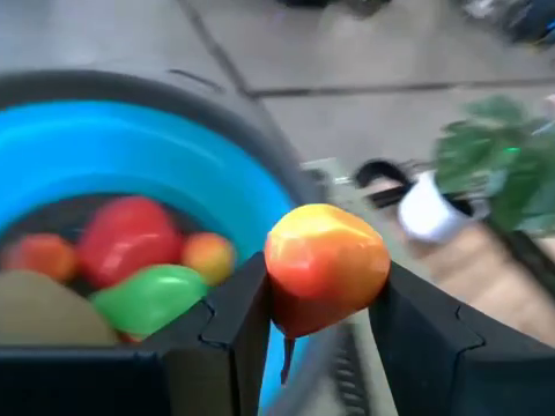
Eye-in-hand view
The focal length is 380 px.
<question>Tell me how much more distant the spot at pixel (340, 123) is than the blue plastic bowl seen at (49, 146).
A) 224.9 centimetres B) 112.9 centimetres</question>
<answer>A</answer>
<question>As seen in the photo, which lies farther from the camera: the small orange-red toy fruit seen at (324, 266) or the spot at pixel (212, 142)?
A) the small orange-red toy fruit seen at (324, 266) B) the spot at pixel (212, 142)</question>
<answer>B</answer>
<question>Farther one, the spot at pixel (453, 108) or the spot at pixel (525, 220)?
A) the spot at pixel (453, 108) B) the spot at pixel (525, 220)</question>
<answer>A</answer>
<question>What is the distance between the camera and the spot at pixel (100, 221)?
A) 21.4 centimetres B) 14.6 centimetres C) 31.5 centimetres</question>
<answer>A</answer>
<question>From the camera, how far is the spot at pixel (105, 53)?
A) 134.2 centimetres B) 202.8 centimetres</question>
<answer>B</answer>
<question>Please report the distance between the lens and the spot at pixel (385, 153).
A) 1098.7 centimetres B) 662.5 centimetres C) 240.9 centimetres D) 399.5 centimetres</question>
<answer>C</answer>
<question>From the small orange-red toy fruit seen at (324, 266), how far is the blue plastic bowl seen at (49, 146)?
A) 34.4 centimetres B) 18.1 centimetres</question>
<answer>B</answer>
